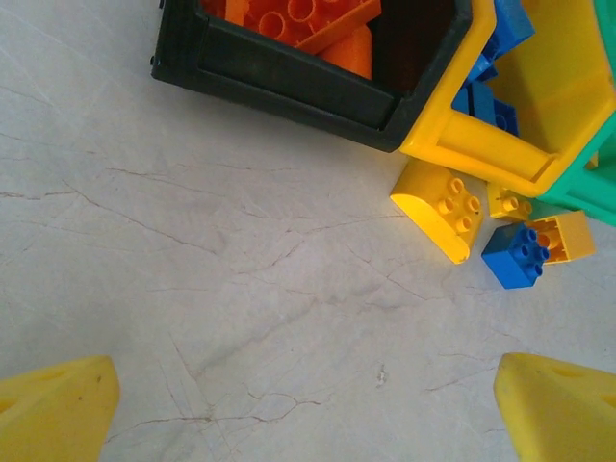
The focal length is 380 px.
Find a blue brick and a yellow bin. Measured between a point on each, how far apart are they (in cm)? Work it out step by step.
Blue brick: at (514, 255), depth ≈ 23.8 cm
Yellow bin: at (556, 79), depth ≈ 24.4 cm
Offset in the image plane ≈ 11.9 cm
Depth offset = 24.4 − 23.8 = 0.6 cm
Distance = √(offset in the image plane² + depth offset²) = √(11.9² + 0.6²) = 11.9 cm
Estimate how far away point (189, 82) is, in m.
0.14
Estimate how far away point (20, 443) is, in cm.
6.3
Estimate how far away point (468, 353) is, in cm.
22.6
